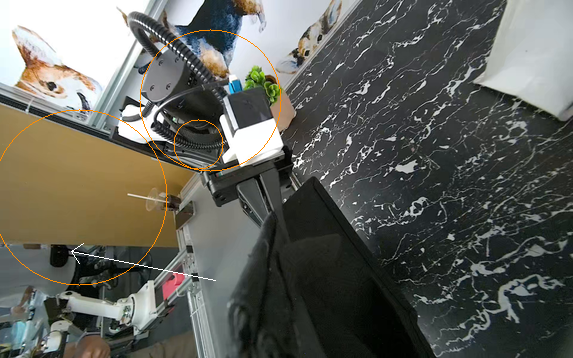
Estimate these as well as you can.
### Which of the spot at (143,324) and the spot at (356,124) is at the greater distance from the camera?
I'd go with the spot at (143,324).

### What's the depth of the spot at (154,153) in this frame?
Its depth is about 17.9 in.

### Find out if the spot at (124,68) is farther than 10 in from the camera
yes

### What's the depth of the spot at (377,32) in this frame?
Depth: 22.3 in.

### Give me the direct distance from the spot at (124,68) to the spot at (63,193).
I get 25.7 in.

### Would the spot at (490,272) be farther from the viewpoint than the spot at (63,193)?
no

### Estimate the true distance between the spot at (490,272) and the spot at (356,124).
About 14.8 in, straight-line.

